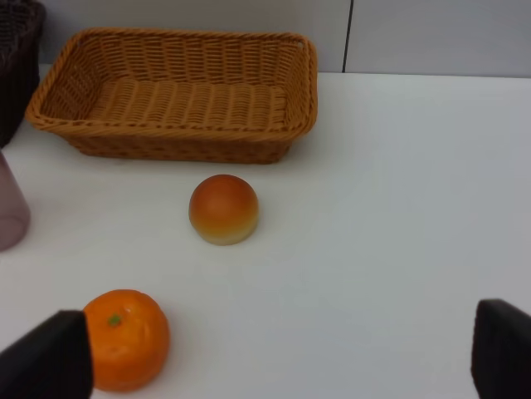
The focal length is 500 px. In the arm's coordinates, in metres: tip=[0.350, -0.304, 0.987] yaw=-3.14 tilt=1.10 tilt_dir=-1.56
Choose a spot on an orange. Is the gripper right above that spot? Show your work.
Orange: at (128, 323)
Going straight down, the gripper lands: below the picture
Error right in the picture ≈ -0.103 m
Error up in the picture ≈ 0.107 m
Picture right, in the arm's axes = (cos(yaw), sin(yaw)) = (cos(-3.14), sin(-3.14)) = (-1.000, -0.002)
Picture up, in the arm's axes = (-sin(yaw), cos(yaw)) = (0.002, -1.000)
Move = error right × picture right + error up × picture up = -0.103 × (-1.000, -0.002) + 0.107 × (0.002, -1.000) = (0.103, -0.107) m
Goal = tip + move = (0.350, -0.304) + (0.103, -0.107) = (0.453, -0.411) m
Distance to move = √(0.103² + (-0.107)²) = 0.149 m
Lined up (within 0.02 m)? 0.149 ≥ 0.02, so no
